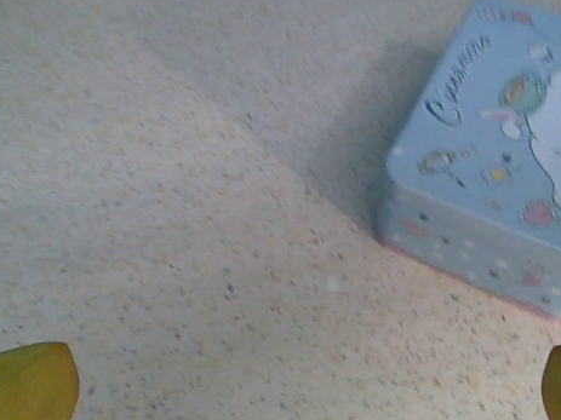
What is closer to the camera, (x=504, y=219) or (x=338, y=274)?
(x=504, y=219)

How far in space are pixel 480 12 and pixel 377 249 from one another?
170mm

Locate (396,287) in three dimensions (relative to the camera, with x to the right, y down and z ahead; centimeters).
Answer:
(7.1, 4.7, 28.6)

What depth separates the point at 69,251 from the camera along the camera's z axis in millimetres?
316

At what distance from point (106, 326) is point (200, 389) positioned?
7.1 cm

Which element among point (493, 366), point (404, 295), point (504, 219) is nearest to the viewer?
point (504, 219)

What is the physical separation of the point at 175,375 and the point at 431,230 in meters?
0.17

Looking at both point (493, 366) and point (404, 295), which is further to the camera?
point (404, 295)

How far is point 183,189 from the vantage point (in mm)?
336

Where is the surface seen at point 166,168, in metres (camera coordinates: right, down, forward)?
(-0.083, -0.030, 0.346)

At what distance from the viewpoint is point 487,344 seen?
0.27 metres

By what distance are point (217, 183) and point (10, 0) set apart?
0.32 m

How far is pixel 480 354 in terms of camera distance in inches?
10.33

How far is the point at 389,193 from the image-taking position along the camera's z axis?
0.820 feet

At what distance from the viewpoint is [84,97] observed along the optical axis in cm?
39.1

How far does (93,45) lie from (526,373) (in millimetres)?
422

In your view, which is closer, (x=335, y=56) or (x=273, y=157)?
(x=273, y=157)

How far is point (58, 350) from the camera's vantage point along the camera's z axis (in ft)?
0.30

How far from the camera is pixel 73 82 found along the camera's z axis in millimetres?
401

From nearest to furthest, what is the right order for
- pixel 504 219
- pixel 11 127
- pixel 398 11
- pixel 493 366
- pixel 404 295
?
pixel 504 219
pixel 493 366
pixel 404 295
pixel 11 127
pixel 398 11

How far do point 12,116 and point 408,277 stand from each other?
0.33m

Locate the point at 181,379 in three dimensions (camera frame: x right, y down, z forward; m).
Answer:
(-0.055, 0.095, 0.268)

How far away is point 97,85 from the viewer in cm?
39.7
